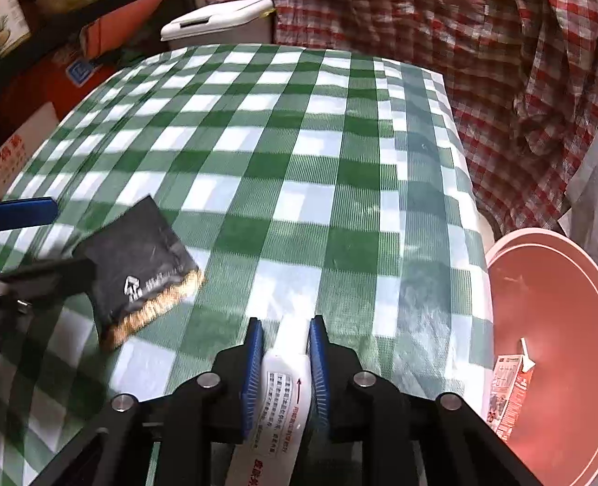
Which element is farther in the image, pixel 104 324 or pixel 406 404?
pixel 104 324

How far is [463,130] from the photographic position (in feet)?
1.620

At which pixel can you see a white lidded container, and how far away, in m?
[219,18], 0.391 m

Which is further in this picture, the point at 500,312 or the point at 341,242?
the point at 500,312

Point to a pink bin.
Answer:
[564,347]

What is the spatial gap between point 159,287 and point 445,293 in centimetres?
14.9

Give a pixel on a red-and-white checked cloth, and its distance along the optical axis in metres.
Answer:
[446,46], 0.381 metres

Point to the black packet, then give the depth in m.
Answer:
(140,269), 0.143 m

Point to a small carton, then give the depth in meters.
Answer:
(507,389), 0.245 meters

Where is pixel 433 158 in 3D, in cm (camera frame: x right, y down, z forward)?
(9.9, -6.3, 18.8)

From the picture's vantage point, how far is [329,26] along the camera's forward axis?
0.536 m

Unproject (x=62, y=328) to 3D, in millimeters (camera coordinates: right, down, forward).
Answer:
(-144, 50, 124)

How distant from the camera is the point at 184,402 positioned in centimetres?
6.1

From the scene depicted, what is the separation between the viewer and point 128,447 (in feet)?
0.151

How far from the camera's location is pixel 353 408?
69mm

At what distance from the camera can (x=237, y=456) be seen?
89 millimetres

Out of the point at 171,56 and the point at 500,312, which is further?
the point at 171,56

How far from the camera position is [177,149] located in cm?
20.4

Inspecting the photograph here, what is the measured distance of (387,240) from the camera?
5.88 inches

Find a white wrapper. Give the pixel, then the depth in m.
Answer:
(280, 389), 0.109 m

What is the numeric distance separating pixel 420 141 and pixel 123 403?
0.234 m

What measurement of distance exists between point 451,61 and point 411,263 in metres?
0.500

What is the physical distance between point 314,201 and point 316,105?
0.370ft
